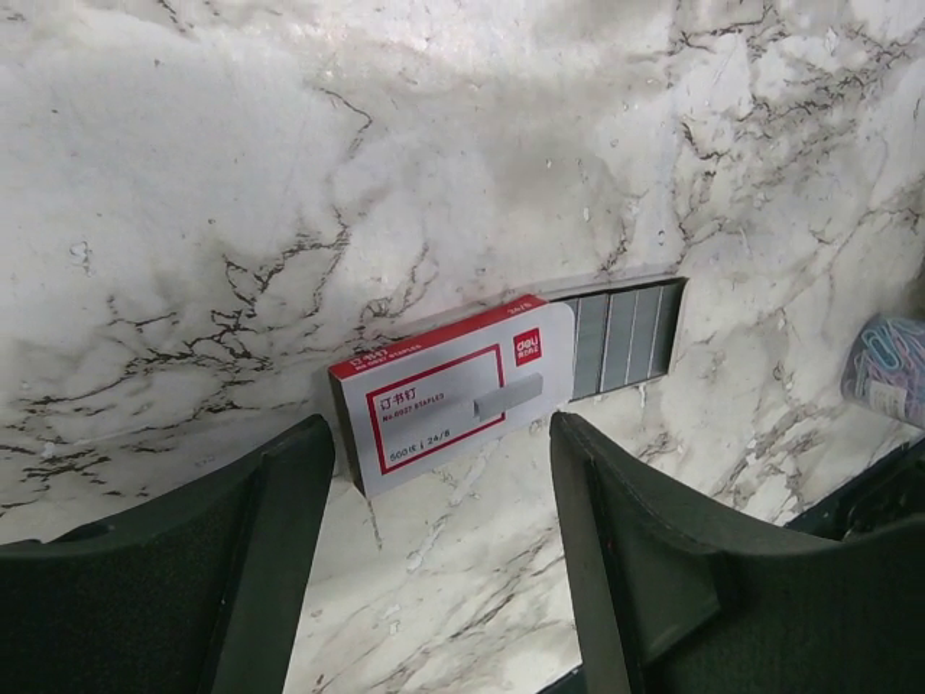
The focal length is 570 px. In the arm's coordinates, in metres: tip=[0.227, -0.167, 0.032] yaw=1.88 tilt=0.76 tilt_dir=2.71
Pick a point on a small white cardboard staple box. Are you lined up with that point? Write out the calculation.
Small white cardboard staple box: at (425, 398)
Spot straight below the gripper: (418, 408)
Gap right in the picture ~ 0.002 m
Gap up in the picture ~ 0.004 m
Picture right, in the arm's axes = (cos(yaw), sin(yaw)) = (cos(1.88), sin(1.88)) = (-0.304, 0.953)
Picture up, in the arm's axes = (-sin(yaw), cos(yaw)) = (-0.953, -0.304)
Move = gap right * picture right + gap up * picture up = 0.002 * (-0.304, 0.953) + 0.004 * (-0.953, -0.304) = (-0.004, 0.001) m
Goal = tip + move = (0.227, -0.167) + (-0.004, 0.001) = (0.223, -0.166) m
Distance to move = sqrt((-0.004)**2 + 0.001**2) = 0.004 m
Lined up (within 0.02 m)? 0.004 < 0.02, so yes
